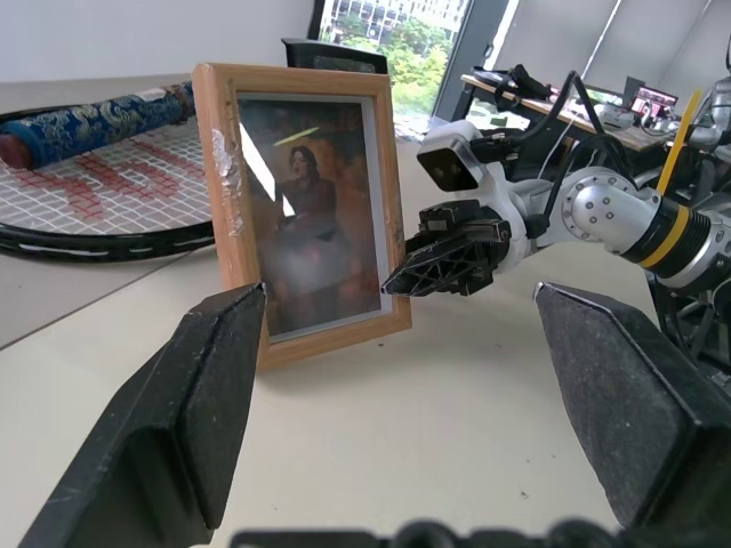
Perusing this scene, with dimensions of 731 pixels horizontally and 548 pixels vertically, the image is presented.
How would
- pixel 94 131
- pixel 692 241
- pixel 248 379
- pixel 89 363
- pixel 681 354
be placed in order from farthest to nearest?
pixel 94 131
pixel 692 241
pixel 89 363
pixel 248 379
pixel 681 354

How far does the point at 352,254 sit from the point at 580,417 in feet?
0.751

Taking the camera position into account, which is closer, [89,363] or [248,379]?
[248,379]

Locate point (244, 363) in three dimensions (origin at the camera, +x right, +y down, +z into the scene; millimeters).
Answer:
(-23, 17, 88)

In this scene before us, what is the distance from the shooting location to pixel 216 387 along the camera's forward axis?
0.071 meters

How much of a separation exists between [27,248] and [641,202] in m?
0.437

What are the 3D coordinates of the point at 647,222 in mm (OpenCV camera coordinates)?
(206, -39, 324)

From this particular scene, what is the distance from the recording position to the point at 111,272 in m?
0.320

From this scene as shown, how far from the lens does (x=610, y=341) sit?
0.075 metres

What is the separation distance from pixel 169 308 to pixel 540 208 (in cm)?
27.7

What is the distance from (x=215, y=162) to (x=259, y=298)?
173 millimetres

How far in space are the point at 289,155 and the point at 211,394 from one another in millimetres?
226

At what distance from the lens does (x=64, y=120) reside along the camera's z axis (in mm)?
397

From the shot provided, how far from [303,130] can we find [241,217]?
2.68 inches

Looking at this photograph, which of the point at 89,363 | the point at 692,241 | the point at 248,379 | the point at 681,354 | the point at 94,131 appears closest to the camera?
the point at 681,354

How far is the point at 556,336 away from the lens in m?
0.096

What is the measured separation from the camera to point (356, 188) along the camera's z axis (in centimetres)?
30.1

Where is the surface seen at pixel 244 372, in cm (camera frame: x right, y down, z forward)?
(-2.3, 1.9, 8.7)

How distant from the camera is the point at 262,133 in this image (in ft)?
0.862

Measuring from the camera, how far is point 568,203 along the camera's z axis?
1.080 ft

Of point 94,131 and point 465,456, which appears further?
point 94,131

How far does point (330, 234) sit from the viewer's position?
0.963ft

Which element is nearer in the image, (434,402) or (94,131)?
(434,402)
